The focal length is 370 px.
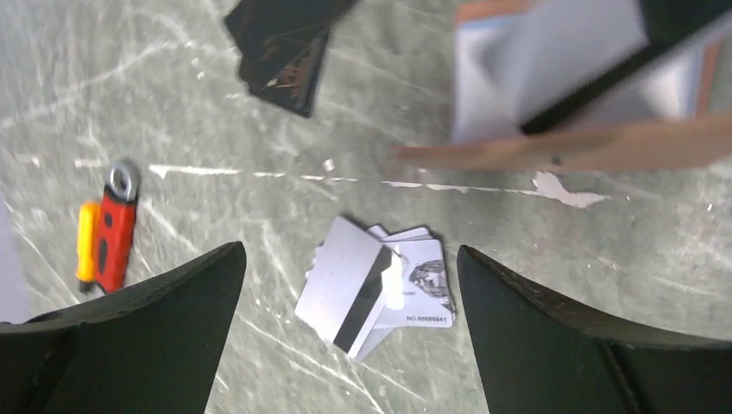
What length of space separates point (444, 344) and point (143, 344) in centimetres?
18.4

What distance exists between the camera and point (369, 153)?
0.733 ft

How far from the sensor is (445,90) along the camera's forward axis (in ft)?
0.646

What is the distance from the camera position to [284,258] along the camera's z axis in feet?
0.882

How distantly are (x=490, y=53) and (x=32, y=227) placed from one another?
0.514 metres

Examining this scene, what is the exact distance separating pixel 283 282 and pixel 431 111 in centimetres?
16.0

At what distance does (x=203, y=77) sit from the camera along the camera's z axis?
0.876ft

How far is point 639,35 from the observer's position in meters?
0.099

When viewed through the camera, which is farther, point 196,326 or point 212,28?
point 212,28

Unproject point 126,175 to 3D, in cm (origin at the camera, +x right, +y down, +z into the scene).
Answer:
(-20.3, -2.9, 31.5)

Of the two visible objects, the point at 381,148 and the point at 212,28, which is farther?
the point at 212,28

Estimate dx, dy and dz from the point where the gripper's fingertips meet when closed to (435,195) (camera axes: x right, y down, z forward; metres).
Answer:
(0.046, -0.025, 0.062)

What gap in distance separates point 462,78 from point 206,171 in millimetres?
199

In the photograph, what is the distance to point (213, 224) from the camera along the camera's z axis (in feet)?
0.962

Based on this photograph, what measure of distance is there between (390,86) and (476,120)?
0.053 m

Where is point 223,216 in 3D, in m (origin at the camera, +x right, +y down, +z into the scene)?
(-0.110, 0.006, 0.287)

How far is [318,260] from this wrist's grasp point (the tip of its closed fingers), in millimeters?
105

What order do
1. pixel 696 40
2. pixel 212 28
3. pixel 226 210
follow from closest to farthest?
pixel 696 40 < pixel 212 28 < pixel 226 210

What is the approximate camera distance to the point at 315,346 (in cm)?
27.4

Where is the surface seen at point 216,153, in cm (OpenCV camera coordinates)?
(-11.1, -4.1, 27.7)

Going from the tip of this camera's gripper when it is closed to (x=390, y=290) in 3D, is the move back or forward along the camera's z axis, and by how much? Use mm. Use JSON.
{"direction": "forward", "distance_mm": 81}

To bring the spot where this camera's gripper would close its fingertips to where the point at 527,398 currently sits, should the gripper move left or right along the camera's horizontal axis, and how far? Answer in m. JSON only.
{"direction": "right", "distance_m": 0.044}

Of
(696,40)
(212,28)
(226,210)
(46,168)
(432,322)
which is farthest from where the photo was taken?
(46,168)

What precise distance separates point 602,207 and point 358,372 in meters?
0.185

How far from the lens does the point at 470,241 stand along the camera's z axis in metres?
0.208

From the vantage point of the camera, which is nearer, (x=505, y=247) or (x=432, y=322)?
(x=505, y=247)

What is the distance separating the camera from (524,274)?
7.84 inches
